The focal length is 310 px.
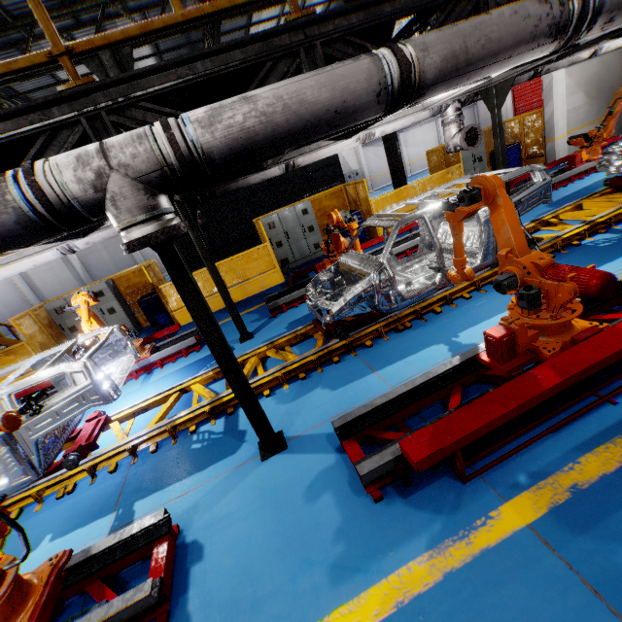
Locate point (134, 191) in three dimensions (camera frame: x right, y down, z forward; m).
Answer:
(-1.35, -0.91, 2.38)

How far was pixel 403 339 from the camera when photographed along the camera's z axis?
17.5ft

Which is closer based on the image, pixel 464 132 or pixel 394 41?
pixel 394 41

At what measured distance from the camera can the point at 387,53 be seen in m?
2.65

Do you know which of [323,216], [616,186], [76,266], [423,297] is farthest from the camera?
[76,266]

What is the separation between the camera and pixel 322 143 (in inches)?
274

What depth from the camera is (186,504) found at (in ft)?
12.4

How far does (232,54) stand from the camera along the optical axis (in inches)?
109

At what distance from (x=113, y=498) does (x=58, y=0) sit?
12113 mm

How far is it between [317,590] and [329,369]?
9.95 ft

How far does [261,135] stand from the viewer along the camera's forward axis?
2.53m

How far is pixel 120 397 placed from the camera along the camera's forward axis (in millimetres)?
7137

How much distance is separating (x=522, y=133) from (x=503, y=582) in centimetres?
1652

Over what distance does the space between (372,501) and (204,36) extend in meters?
16.1

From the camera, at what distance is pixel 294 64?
2900 millimetres

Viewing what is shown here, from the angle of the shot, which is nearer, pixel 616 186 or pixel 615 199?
pixel 615 199

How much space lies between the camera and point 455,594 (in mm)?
2232

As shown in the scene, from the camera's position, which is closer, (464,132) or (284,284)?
(464,132)

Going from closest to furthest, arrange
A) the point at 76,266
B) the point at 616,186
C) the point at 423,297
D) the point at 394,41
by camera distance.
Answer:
the point at 394,41 → the point at 423,297 → the point at 616,186 → the point at 76,266

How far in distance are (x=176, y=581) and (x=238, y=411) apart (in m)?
2.32

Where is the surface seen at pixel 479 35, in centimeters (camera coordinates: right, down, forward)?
(150, -245, 276)

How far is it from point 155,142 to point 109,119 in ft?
2.38

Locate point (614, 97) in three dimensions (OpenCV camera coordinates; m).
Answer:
(8.63, -6.06, 8.84)
